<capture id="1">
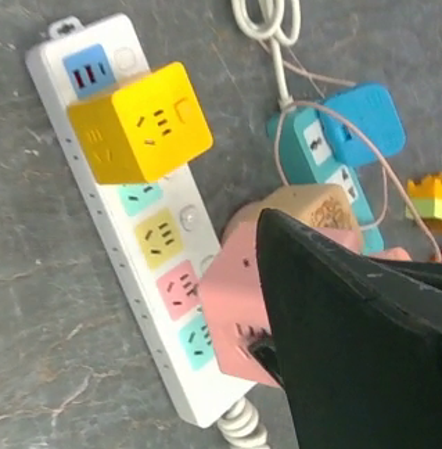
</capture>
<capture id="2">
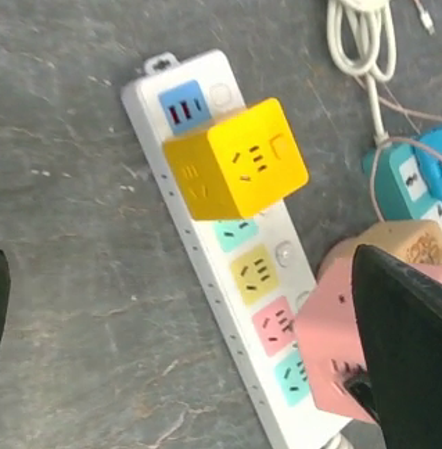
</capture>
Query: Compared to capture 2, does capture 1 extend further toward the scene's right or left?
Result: Right
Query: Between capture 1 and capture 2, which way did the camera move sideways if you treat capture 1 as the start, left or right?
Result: Left
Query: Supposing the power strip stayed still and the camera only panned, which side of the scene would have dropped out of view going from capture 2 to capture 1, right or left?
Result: Left
